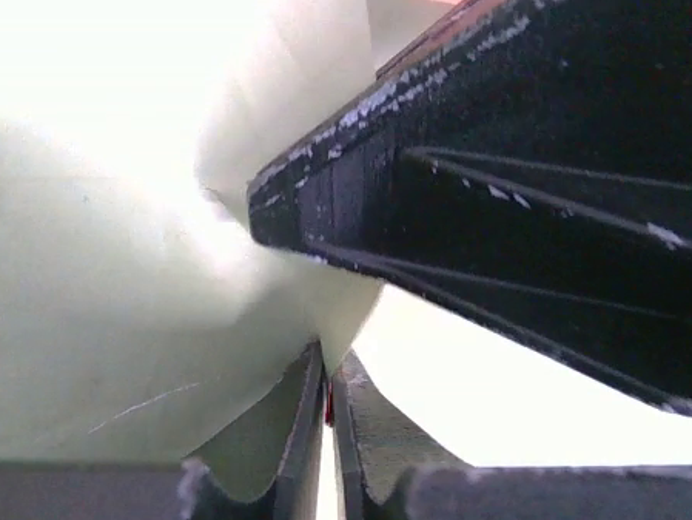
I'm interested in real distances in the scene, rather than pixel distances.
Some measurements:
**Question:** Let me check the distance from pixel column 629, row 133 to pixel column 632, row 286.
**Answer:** Approximately 2.2 centimeters.

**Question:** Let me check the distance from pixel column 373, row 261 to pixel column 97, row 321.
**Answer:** Approximately 6.0 centimeters.

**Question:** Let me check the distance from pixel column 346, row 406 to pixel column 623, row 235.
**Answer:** Approximately 5.0 centimeters.

